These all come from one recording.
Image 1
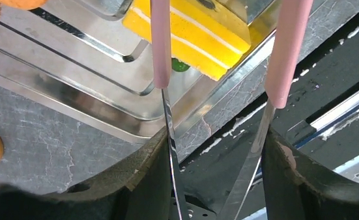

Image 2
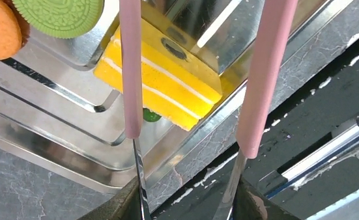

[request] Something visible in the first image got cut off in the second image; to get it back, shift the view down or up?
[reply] down
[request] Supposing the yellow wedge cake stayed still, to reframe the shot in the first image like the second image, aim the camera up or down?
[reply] up
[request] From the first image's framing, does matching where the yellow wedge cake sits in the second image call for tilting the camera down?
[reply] no
